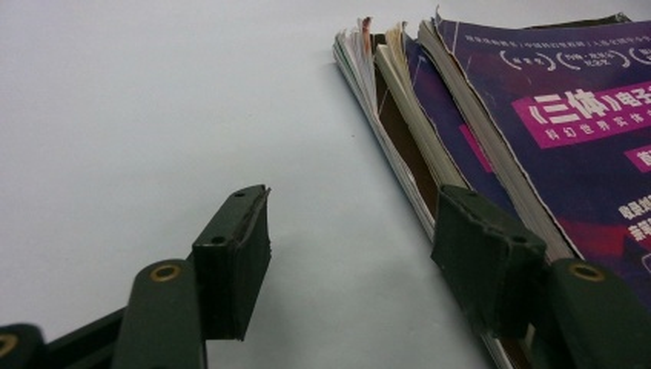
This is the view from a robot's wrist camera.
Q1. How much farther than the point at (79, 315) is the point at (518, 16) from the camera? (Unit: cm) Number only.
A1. 13.6

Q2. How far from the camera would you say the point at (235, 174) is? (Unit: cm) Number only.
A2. 13.3

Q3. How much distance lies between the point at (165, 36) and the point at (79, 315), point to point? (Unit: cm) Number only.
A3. 15.2

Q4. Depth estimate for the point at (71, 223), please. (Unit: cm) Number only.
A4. 11.4

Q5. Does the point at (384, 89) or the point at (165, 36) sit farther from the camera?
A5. point at (165, 36)

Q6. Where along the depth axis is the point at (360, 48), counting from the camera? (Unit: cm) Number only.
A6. 15.9

